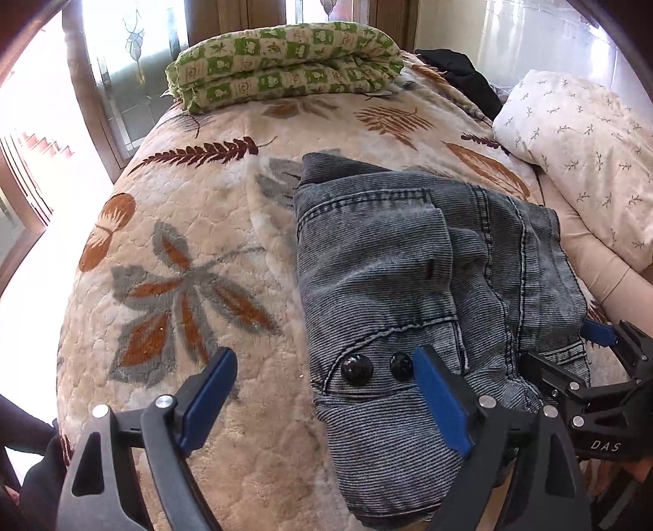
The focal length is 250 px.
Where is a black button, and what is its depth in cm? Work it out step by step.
Location: (357, 369)
Opposite edges: (340, 370), (373, 370)
Span in the image = 373 - 340 = 33 px
Actual span ~ 1.4 cm
Depth = focal length * actual span / span in the image = 250 * 1.4 / 33 = 10.6 cm
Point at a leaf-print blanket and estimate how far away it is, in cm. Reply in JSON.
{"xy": [187, 264], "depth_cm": 17.8}
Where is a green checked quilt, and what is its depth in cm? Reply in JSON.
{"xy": [225, 78], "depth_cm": 31.3}
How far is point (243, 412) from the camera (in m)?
0.125
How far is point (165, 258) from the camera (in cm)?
18.1
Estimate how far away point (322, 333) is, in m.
0.121
